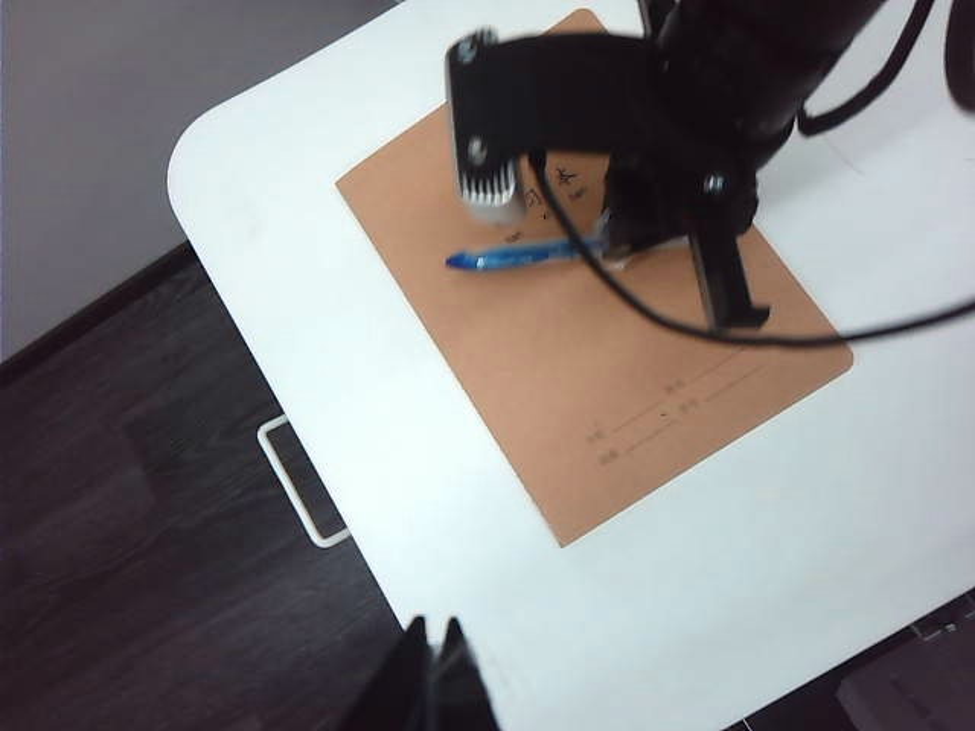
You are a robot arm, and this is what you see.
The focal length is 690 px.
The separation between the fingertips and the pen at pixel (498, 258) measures 302 millimetres.
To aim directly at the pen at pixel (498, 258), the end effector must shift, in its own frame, down.
